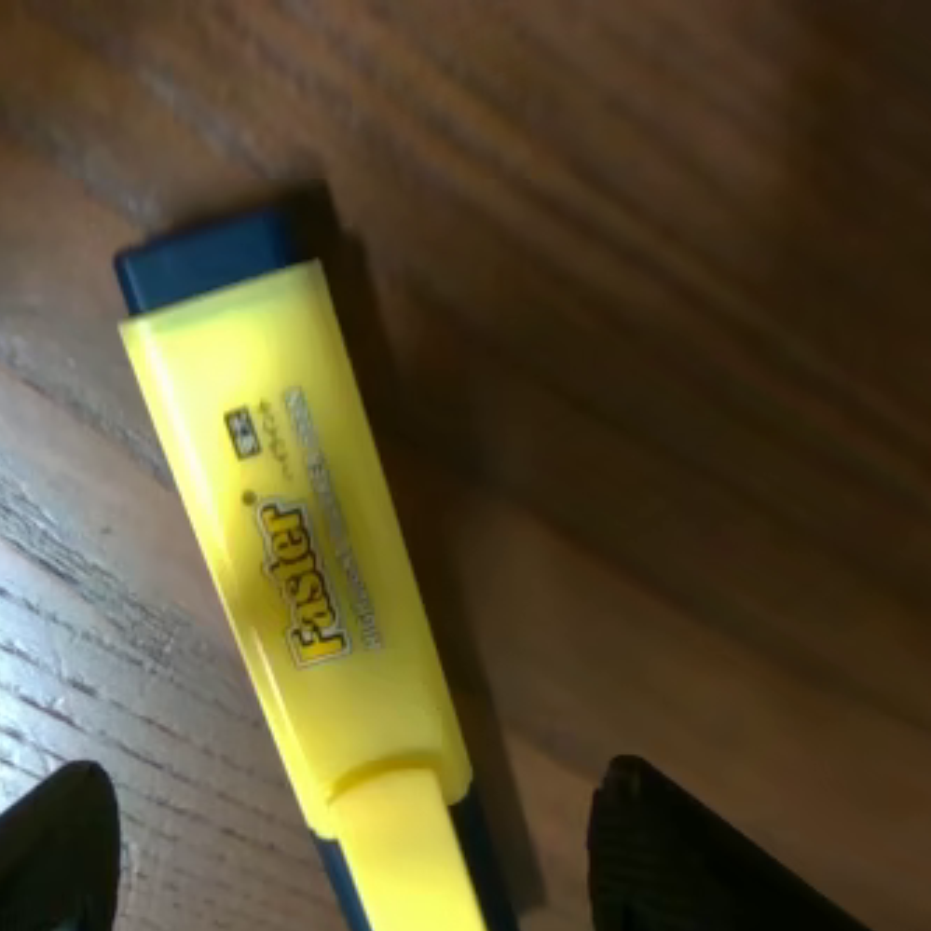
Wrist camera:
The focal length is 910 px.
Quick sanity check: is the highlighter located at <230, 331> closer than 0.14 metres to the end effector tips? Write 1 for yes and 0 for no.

1

